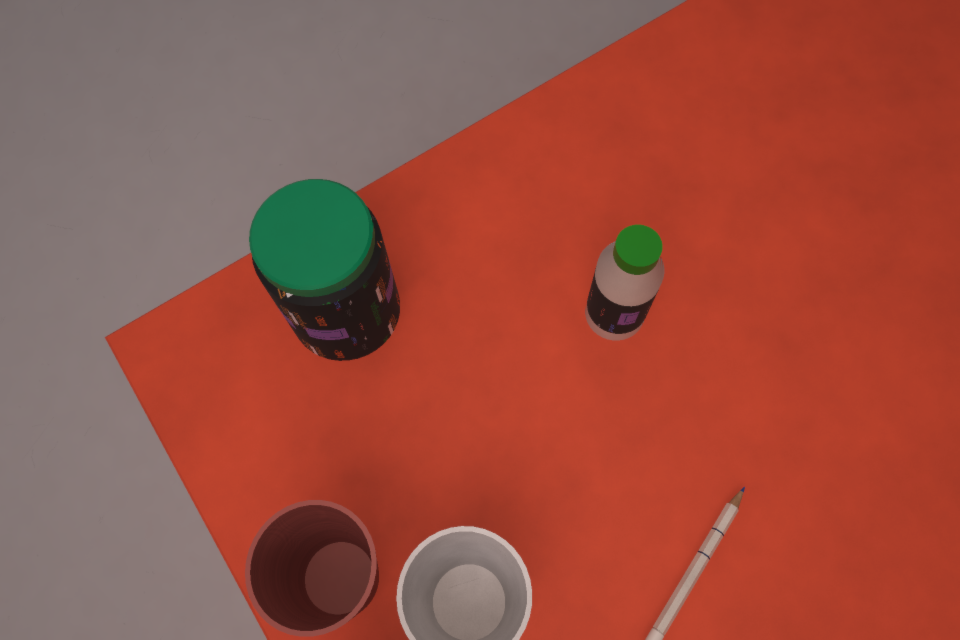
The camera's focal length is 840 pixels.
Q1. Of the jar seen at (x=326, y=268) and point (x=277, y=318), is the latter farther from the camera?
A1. Yep.

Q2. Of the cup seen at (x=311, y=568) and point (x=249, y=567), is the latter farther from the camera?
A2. Nope.

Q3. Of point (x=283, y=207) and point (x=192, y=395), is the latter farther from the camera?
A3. Yep.

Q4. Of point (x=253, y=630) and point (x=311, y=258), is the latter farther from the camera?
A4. Nope.

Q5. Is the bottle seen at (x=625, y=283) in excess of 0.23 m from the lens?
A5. Yep.

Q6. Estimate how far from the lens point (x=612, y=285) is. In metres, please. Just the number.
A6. 0.561

